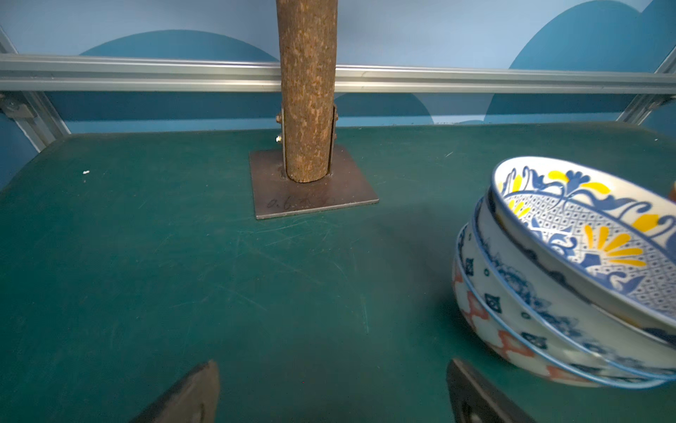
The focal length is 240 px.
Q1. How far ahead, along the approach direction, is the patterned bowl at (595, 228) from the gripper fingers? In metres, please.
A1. 0.069 m

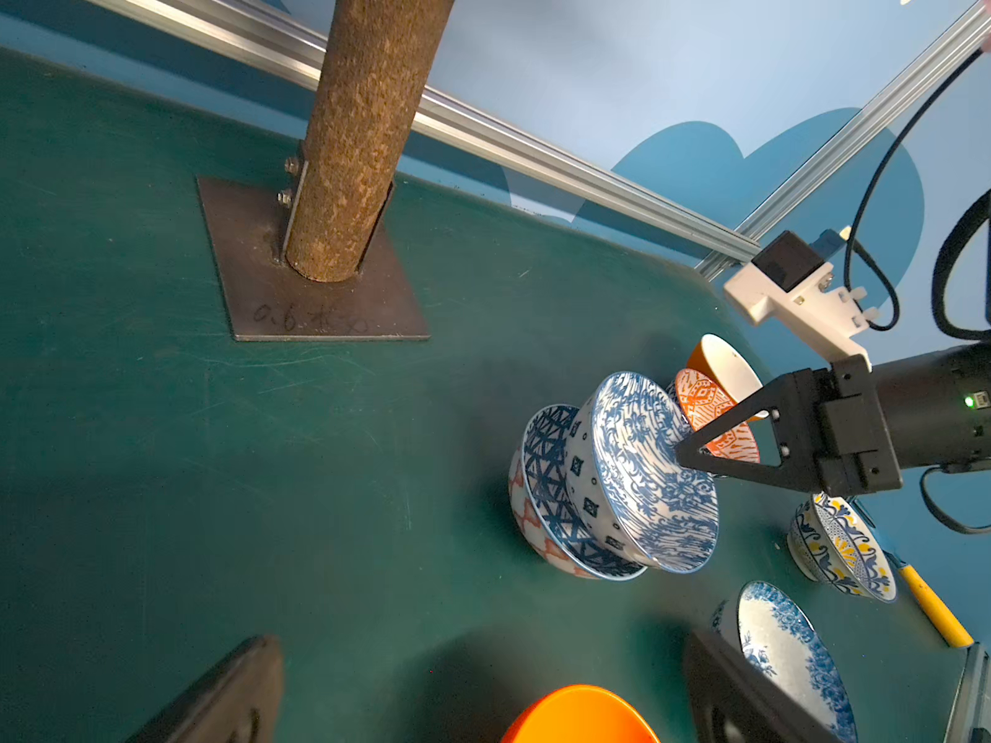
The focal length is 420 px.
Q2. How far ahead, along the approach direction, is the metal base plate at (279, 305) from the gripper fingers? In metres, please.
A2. 0.208 m

